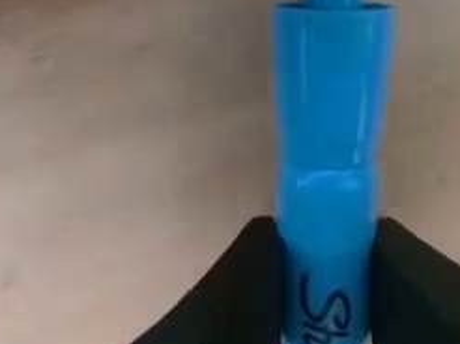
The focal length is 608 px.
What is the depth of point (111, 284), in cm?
12.4
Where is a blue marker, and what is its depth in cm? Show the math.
Location: (328, 111)
Edge pixels: (277, 222), (374, 222)
Size in the image = 374 − 277 = 97 px
True size ≈ 1.5 cm
Distance from the camera = focal length × true size ÷ size in the image = 608 × 1.5 ÷ 97 = 9.4 cm
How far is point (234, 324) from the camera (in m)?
0.066
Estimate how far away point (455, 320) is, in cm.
6.8
